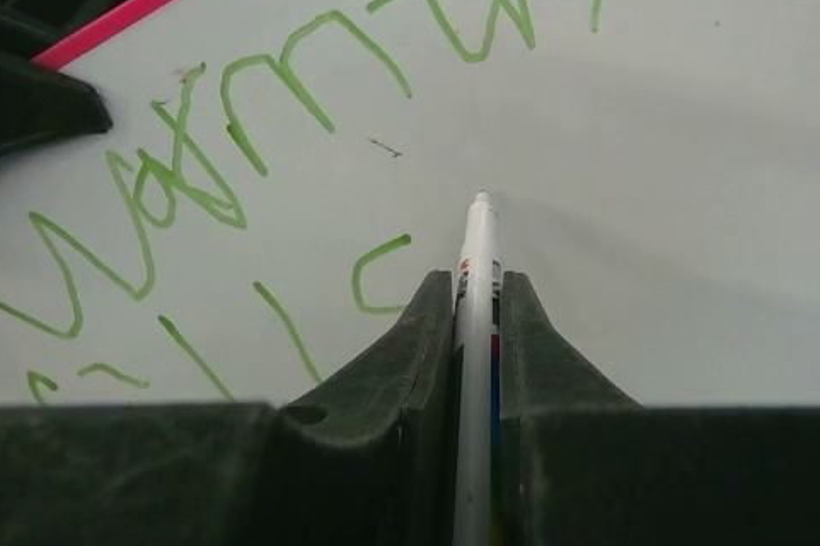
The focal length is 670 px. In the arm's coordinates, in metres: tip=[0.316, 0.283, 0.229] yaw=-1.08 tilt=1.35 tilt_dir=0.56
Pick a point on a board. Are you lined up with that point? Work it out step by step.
Board: at (728, 34)
Going straight down, the gripper lands at: (483, 290)
Gap right in the picture ≈ 0.063 m
Gap up in the picture ≈ 0.078 m
Picture right, in the arm's axes = (cos(yaw), sin(yaw)) = (cos(-1.08), sin(-1.08)) = (0.471, -0.882)
Picture up, in the arm's axes = (-sin(yaw), cos(yaw)) = (0.882, 0.471)
Move = gap right * picture right + gap up * picture up = 0.063 * (0.471, -0.882) + 0.078 * (0.882, 0.471) = (0.098, -0.019) m
Goal = tip + move = (0.316, 0.283) + (0.098, -0.019) = (0.414, 0.264) m
Length of the move = sqrt(0.098^2 + (-0.019)^2) = 0.100 m
Lined up (within 0.02 m)? 0.100 >= 0.02, so no
